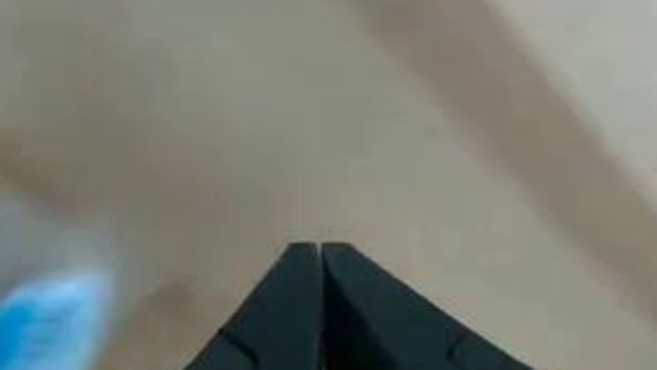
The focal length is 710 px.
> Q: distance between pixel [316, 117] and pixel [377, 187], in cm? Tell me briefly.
Pixel [316, 117] and pixel [377, 187] are 2.0 cm apart.
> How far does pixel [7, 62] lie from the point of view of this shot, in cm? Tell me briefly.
Seen from the camera, pixel [7, 62] lies at a depth of 11.7 cm.
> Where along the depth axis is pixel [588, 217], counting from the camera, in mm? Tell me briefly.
Along the camera's viewing axis, pixel [588, 217] is 166 mm out.
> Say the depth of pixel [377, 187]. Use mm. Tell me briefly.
Pixel [377, 187] sits 146 mm from the camera.
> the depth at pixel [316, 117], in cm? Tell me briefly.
Pixel [316, 117] appears at a camera distance of 13.9 cm.
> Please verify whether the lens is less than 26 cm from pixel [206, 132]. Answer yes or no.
yes
